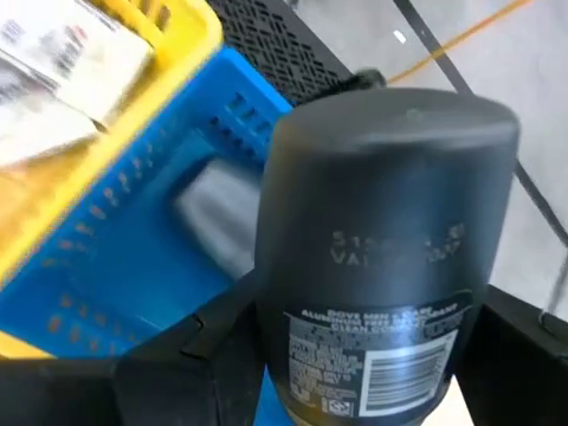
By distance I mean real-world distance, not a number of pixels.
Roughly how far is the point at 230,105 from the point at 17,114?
0.245 ft

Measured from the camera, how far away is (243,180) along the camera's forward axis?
152 mm

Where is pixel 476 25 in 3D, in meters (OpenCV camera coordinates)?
(0.797, -0.778, 1.517)

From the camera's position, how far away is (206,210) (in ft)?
0.485

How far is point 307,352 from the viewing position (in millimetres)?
71

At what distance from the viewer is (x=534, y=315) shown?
2.71 inches

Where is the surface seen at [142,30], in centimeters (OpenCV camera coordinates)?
(-5.3, -6.9, 14.8)

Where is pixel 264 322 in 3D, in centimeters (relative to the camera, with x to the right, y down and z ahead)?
(-0.4, 2.3, 7.9)

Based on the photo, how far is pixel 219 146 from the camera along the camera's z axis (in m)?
0.184

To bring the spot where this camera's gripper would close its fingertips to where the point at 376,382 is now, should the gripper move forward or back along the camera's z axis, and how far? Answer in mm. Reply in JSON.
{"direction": "back", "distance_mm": 38}

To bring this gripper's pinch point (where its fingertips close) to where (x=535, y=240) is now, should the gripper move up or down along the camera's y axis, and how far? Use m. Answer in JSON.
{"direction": "down", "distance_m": 0.111}

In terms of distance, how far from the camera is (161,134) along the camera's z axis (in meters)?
0.137

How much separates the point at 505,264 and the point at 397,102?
1.803 m

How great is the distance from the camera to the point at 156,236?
0.177 metres

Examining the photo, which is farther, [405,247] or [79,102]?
[79,102]

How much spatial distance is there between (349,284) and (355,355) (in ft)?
0.049

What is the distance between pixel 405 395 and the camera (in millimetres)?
72

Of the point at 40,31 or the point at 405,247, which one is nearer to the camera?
the point at 405,247

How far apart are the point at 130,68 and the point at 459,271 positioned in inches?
5.65

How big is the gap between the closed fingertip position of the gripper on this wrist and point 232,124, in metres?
0.090

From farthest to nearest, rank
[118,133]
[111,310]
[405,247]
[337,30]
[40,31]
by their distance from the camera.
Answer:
[337,30], [111,310], [40,31], [118,133], [405,247]

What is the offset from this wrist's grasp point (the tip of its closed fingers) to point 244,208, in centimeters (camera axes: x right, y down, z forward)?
(-3.4, -2.1, 4.4)

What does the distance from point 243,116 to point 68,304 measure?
10.0 centimetres

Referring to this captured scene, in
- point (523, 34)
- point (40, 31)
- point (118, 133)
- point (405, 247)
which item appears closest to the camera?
point (405, 247)

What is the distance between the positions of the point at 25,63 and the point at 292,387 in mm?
138

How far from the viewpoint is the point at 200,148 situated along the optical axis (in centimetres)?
18.2

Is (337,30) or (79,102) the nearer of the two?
(79,102)
